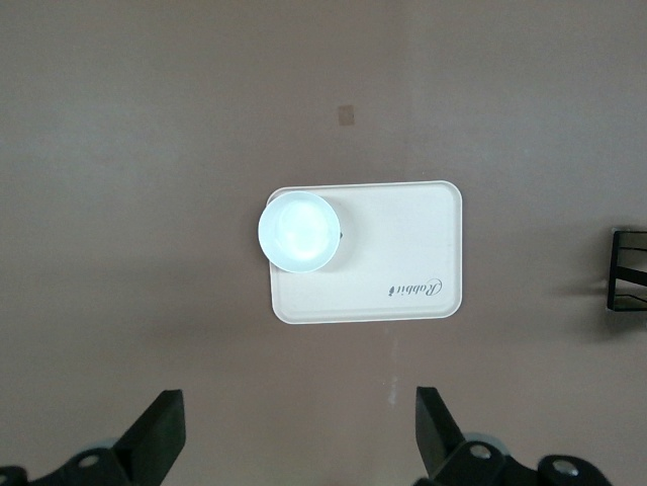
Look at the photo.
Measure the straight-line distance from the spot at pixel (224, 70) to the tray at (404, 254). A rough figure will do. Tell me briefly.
About 396 millimeters apart.
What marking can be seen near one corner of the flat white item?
Dark cursive lettering
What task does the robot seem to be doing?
Placing or picking up a cup
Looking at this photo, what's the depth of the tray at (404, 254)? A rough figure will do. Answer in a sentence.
The depth is 626 millimeters.
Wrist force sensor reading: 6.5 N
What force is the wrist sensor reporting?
6.5 N
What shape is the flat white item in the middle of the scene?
It is a rectangle with rounded corners.
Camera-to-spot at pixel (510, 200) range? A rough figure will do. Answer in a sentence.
Its depth is about 616 millimeters.
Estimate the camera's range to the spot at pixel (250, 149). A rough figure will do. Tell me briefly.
About 606 millimeters from the camera.
